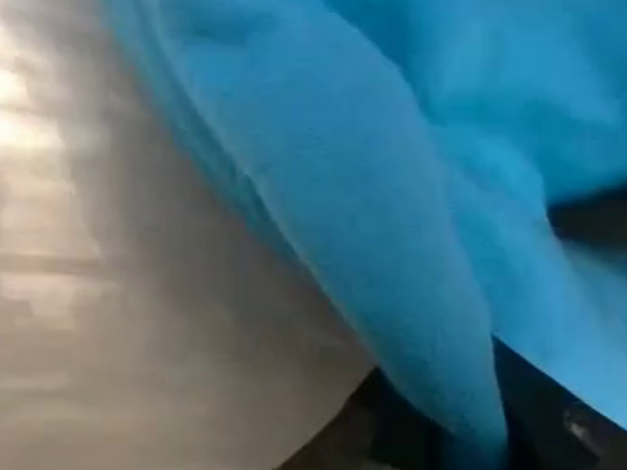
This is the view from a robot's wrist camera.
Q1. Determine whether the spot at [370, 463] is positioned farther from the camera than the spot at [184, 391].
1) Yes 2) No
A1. 2

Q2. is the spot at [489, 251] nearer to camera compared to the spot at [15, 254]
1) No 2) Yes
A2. 1

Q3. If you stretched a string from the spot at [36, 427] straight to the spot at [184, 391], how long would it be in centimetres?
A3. 1.9 centimeters

